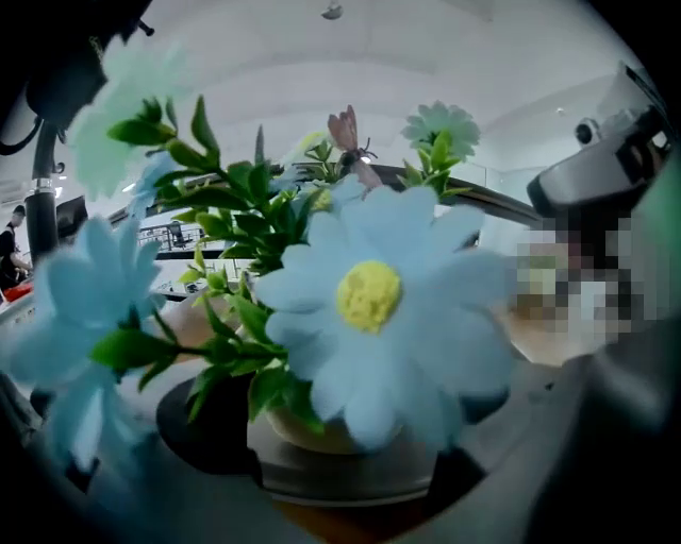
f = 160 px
Say the depth of the point at (461, 201). I need it in m.
=> 0.384 m
